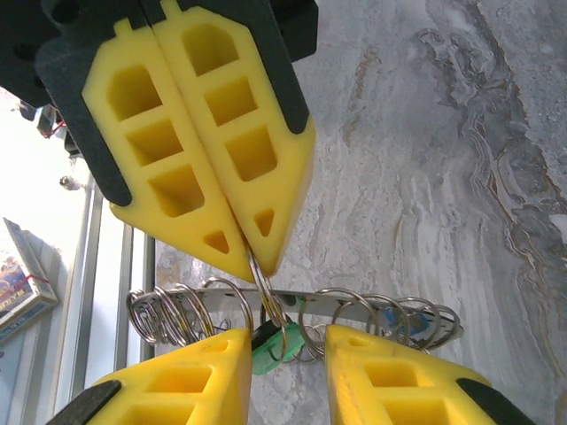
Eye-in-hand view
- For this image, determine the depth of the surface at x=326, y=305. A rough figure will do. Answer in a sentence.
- Measured from the camera, the surface at x=326, y=305 is 0.12 metres away.
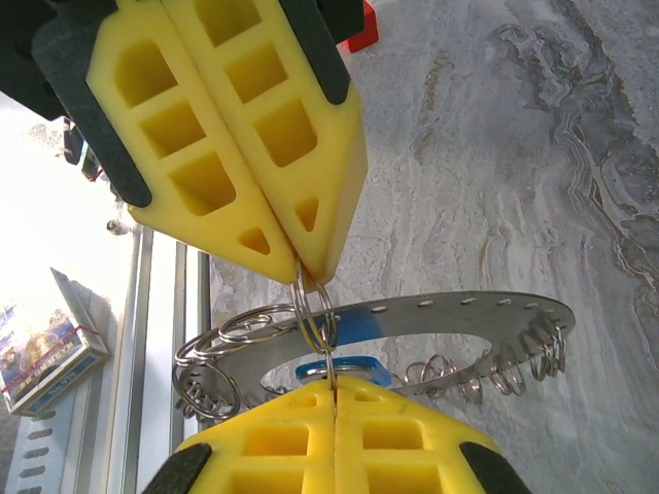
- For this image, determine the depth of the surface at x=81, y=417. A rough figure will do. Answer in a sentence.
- Measured from the camera, the surface at x=81, y=417 is 0.26 metres away.
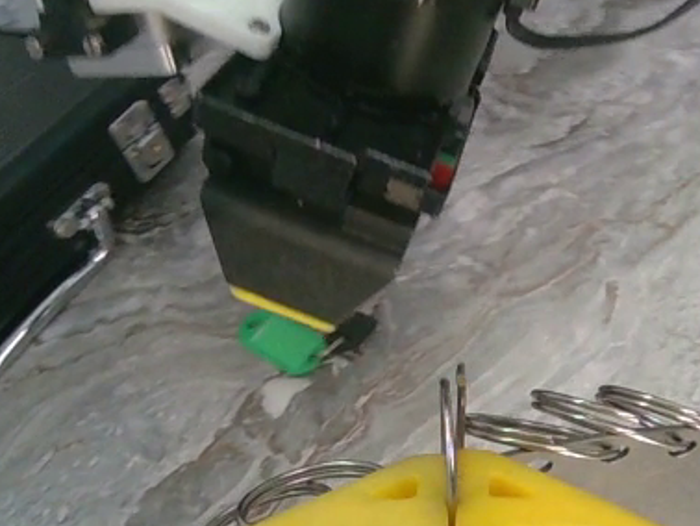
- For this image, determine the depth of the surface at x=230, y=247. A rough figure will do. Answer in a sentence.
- Measured from the camera, the surface at x=230, y=247 is 0.22 metres away.
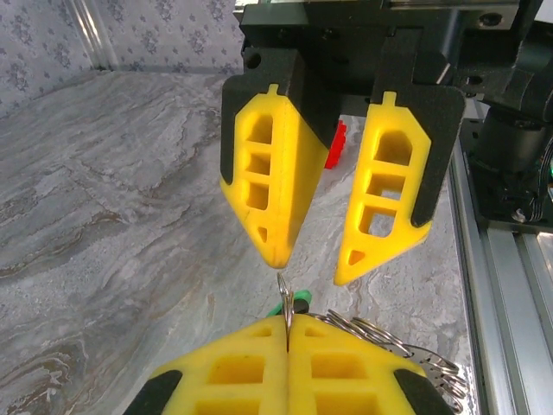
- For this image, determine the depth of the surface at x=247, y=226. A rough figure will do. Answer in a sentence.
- Measured from the camera, the surface at x=247, y=226 is 0.13 metres away.
